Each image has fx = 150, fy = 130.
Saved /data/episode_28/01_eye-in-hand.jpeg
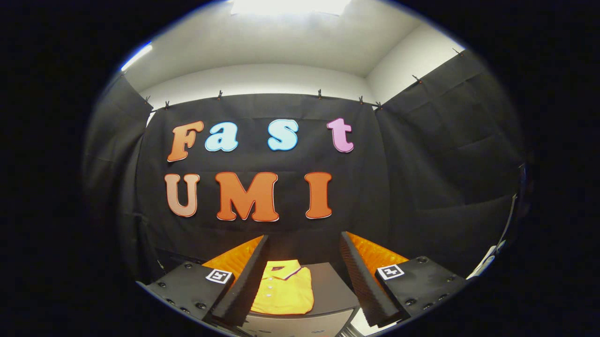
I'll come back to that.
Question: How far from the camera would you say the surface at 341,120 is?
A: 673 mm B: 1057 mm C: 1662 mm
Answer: B

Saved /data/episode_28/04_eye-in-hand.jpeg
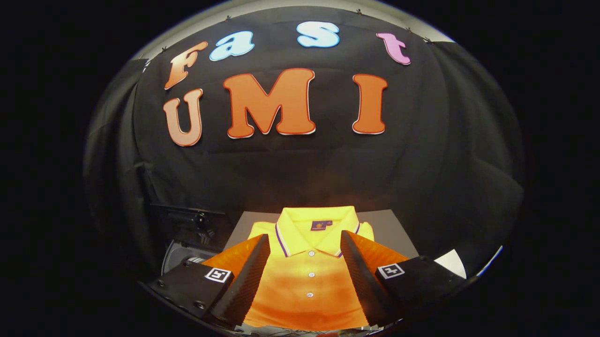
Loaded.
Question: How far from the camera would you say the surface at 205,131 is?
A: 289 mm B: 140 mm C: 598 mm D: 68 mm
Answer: C

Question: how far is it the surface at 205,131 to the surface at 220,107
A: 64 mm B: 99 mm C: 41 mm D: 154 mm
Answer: D

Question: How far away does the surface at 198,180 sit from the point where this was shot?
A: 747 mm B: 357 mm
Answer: A

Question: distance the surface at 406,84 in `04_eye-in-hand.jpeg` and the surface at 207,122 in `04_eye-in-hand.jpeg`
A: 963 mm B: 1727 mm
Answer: A

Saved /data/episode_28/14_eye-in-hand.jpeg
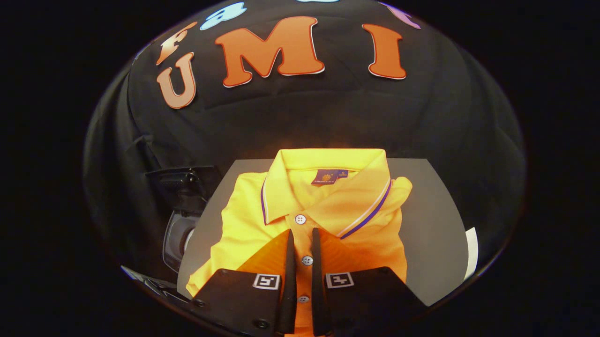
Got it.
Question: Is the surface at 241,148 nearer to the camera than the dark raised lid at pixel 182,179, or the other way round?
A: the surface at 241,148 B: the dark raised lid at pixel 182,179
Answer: B

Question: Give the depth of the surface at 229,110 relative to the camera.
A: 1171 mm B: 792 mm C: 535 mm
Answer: C

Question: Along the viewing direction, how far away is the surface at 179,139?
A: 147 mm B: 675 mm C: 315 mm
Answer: B

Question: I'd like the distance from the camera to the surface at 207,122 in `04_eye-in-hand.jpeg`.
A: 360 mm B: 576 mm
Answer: B

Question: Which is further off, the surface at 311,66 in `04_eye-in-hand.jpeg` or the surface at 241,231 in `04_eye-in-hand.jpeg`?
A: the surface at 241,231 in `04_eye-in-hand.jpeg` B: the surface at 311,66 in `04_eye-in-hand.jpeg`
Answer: B

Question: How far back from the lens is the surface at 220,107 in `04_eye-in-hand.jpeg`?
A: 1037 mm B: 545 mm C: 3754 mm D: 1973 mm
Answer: B

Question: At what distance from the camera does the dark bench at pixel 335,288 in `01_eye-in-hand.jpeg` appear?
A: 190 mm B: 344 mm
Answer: B

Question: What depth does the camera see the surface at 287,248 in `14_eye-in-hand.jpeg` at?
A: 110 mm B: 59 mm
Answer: A

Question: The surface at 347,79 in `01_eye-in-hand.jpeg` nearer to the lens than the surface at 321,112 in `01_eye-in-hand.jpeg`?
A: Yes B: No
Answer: B

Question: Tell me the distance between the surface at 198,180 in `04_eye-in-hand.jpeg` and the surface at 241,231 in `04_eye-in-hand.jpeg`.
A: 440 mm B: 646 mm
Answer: B

